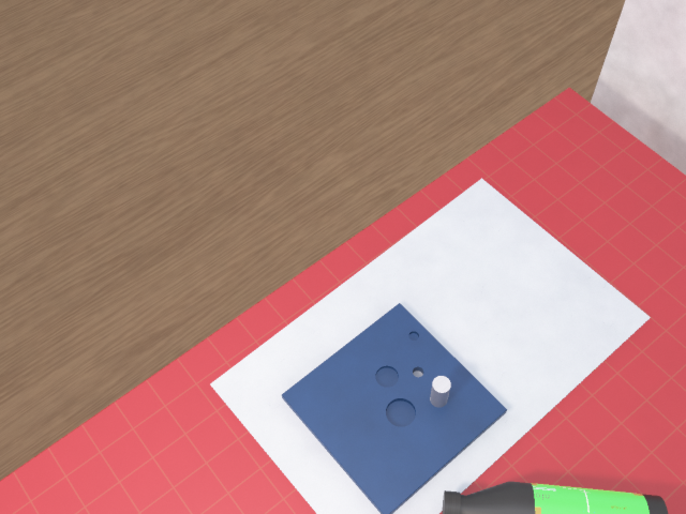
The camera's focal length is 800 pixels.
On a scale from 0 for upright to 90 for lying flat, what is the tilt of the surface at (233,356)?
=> 90°.
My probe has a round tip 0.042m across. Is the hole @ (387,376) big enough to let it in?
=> No.
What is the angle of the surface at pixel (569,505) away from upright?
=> 78°.
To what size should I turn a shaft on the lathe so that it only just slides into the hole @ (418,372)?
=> 0.011m.
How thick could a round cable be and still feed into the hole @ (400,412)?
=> 0.028m.
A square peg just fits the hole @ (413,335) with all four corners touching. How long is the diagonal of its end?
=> 0.010m.
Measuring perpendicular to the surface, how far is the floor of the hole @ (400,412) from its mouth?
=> 0.006m.
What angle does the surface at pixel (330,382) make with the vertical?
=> 90°.
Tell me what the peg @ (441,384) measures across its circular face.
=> 0.016m.
